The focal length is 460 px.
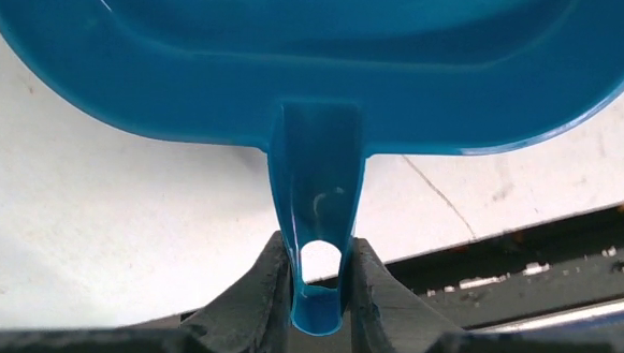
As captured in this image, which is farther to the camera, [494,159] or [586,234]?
[586,234]

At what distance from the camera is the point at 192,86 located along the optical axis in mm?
103

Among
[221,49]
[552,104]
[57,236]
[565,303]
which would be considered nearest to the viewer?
[552,104]

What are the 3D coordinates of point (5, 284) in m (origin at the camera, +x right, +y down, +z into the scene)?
(-0.127, 0.045, 0.195)

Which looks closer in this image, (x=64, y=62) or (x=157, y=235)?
(x=64, y=62)

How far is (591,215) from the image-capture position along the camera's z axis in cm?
17.9

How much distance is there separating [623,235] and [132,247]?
0.200m

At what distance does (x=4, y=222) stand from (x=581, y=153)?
20.4cm

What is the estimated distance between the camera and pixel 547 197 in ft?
0.551

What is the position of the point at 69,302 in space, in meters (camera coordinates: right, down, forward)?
(-0.107, 0.055, 0.204)

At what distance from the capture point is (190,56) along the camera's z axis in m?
0.110

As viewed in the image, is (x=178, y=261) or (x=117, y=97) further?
(x=178, y=261)

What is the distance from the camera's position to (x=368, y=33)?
11.3cm

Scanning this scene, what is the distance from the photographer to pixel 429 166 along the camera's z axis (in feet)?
0.511

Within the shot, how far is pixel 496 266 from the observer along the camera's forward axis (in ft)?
0.650

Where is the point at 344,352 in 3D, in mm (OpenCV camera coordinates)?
(17, 94, 241)

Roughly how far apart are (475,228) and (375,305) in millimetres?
106

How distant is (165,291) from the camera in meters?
0.202

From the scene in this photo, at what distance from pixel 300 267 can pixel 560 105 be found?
6.7 centimetres

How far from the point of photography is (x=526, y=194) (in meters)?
0.166

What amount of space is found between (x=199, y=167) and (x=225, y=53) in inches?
2.02

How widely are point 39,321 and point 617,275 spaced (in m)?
0.266

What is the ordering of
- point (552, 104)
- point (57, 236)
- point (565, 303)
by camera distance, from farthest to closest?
point (565, 303)
point (57, 236)
point (552, 104)
